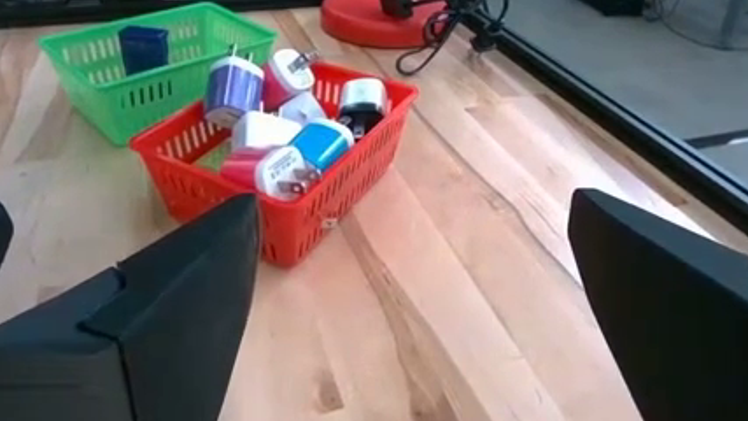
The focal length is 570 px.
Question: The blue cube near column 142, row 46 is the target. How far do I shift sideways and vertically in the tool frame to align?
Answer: left 191 millimetres, down 38 millimetres

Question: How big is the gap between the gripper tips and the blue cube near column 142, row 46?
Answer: 386 millimetres

